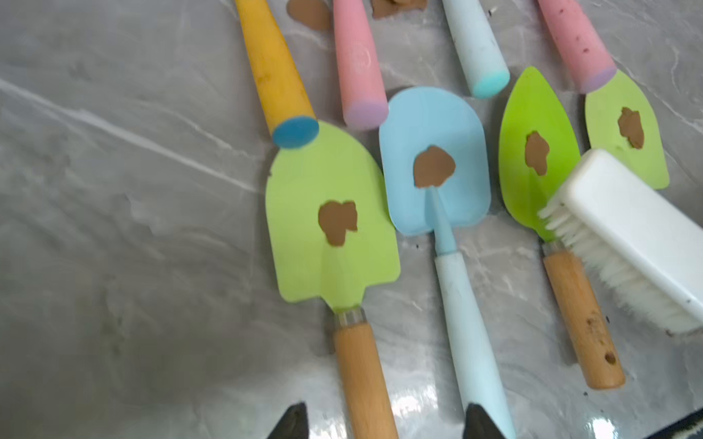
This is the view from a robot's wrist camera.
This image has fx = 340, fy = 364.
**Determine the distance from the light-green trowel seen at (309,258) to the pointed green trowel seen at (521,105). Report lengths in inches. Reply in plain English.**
The direct distance between the light-green trowel seen at (309,258) and the pointed green trowel seen at (521,105) works out to 6.7in.

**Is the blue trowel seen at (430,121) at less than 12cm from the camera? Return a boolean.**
false

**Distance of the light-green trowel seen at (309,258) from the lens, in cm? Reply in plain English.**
The light-green trowel seen at (309,258) lies at roughly 19.6cm from the camera.

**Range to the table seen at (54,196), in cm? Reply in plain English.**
From the viewpoint of this photo, the table seen at (54,196) is 18.8cm away.

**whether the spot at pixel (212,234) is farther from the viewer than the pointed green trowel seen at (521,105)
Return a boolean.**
false

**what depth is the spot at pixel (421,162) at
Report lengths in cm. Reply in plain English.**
In this image, the depth of the spot at pixel (421,162) is roughly 21.8cm.

